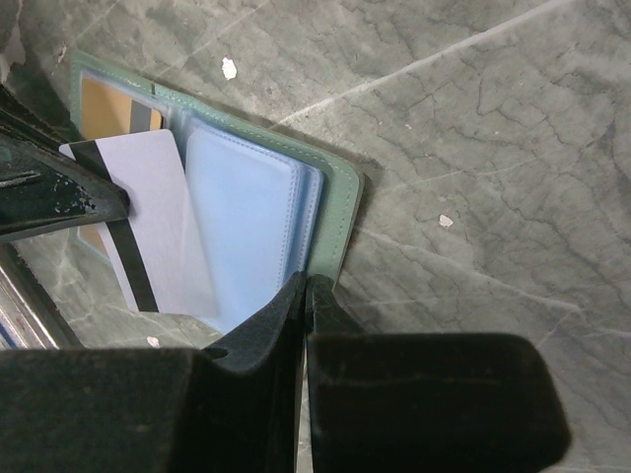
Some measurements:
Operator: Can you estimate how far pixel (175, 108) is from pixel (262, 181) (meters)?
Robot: 0.053 meters
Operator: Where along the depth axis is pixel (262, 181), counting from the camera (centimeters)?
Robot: 14.1 centimeters
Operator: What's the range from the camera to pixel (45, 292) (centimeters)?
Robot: 27.7 centimeters
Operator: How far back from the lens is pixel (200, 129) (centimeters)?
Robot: 15.0 centimeters
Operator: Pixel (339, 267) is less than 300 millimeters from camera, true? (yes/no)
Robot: yes
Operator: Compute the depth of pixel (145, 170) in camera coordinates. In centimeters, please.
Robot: 16.3 centimeters
